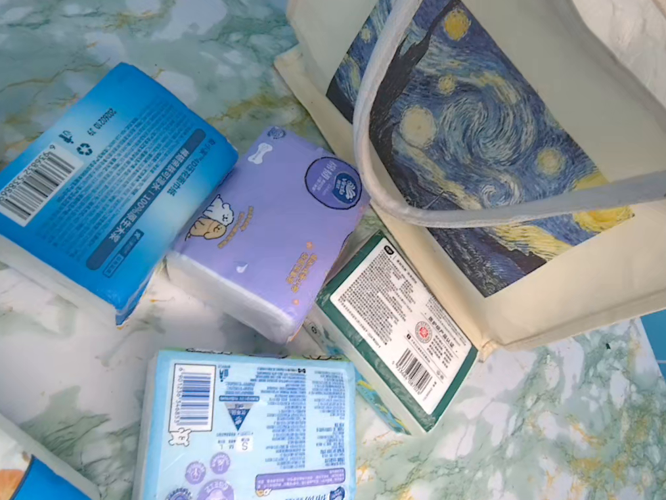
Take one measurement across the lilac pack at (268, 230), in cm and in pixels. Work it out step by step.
Actual size ≈ 13.8 cm
Edges: (223, 309), (318, 147)
Apparent size = √((318 − 223)² + (309 − 147)²) = 188 px
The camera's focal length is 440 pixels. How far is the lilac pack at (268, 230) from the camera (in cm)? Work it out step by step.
Depth = focal length × actual size ÷ apparent size = 440 × 13.8 ÷ 188 = 32.3 cm
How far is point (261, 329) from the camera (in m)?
0.317
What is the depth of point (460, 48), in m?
0.294
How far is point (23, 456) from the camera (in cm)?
20.9
